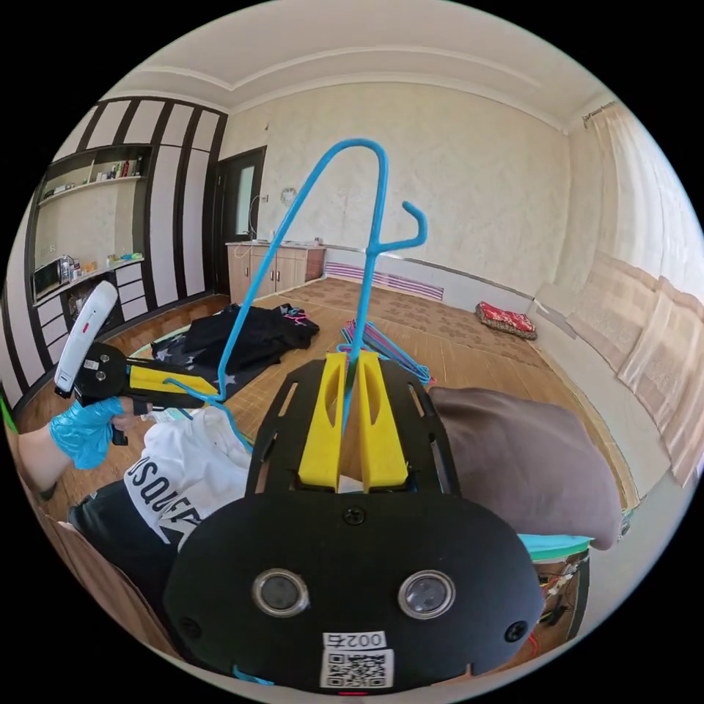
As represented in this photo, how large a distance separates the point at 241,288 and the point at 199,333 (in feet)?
6.61

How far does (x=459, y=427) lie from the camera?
0.24 metres

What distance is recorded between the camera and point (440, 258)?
2063mm

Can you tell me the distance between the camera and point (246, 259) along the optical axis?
228.4 cm

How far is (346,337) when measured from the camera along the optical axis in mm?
1062

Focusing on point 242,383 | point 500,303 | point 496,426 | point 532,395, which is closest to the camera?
point 496,426

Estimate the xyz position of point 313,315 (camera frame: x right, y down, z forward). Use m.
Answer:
(-0.268, -0.263, 1.310)

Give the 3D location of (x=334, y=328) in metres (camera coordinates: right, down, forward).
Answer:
(-0.119, -0.156, 1.165)

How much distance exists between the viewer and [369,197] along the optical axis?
1.98m

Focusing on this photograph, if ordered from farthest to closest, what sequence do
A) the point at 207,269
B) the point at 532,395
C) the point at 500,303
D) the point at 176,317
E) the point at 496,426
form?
1. the point at 207,269
2. the point at 176,317
3. the point at 500,303
4. the point at 532,395
5. the point at 496,426

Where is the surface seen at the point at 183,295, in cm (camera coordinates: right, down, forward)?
(-298.0, -105.9, 277.1)

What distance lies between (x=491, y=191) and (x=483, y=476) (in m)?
2.72

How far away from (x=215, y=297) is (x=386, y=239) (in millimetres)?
3282

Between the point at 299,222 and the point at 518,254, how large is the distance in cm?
271.3

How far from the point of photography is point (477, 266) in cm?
195.9

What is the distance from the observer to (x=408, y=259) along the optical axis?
2.18 metres

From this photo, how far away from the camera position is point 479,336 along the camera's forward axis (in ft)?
4.85

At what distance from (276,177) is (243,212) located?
2.714ft

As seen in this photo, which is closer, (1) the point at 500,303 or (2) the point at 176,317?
(1) the point at 500,303

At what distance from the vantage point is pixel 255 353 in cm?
77.7

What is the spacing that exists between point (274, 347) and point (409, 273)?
194.5 centimetres

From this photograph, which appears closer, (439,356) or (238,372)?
(238,372)

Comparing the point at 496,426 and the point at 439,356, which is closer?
the point at 496,426
